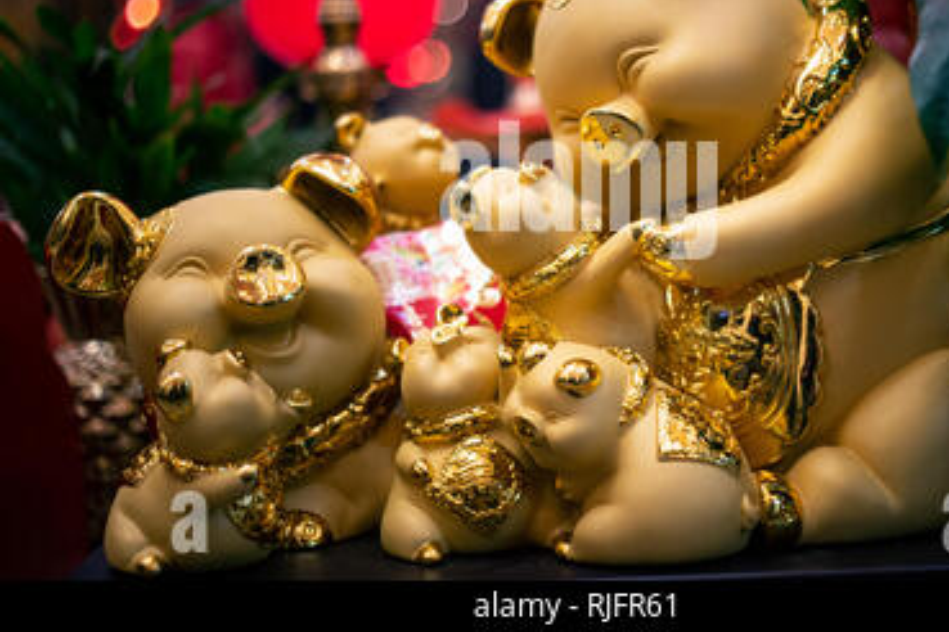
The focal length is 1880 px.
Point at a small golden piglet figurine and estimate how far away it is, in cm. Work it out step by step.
Location: (245, 366)
Endpoints: (230, 191), (261, 556)
Apparent size = √((261 - 230)² + (556 - 191)²) = 366 px
True size ≈ 13.1 cm
Distance = focal length × true size / apparent size = 1880 × 13.1 / 366 = 67.3 cm
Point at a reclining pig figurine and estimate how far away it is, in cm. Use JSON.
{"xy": [780, 211], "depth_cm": 65.7}
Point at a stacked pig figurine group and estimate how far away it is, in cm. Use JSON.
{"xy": [597, 304], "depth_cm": 67.3}
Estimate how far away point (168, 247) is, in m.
0.674
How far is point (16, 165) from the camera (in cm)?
88.2
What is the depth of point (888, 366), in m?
0.674
